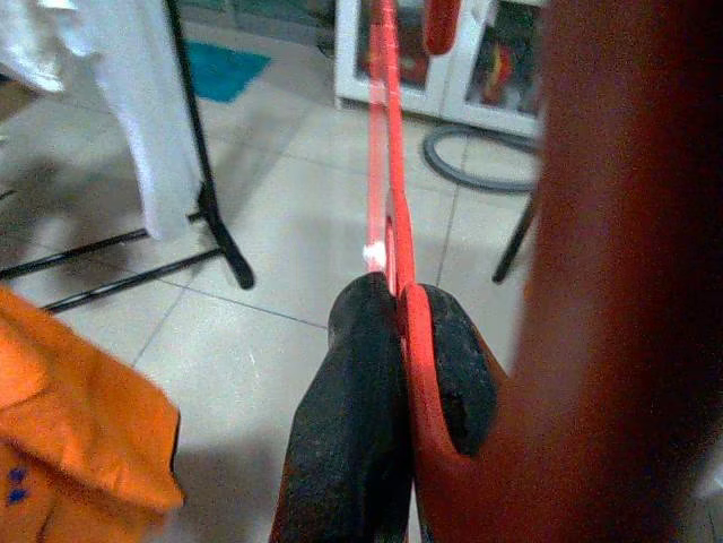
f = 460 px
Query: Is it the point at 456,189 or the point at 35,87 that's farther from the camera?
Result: point at 456,189
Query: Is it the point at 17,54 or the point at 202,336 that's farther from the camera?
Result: point at 202,336
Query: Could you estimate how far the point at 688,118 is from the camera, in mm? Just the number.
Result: 45
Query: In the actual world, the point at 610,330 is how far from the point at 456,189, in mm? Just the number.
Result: 1146
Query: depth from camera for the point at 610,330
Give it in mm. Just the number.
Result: 48
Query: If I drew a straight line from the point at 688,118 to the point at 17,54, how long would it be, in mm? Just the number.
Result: 804
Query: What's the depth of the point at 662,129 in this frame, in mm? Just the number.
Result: 46
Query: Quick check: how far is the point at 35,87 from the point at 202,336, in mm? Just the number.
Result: 467
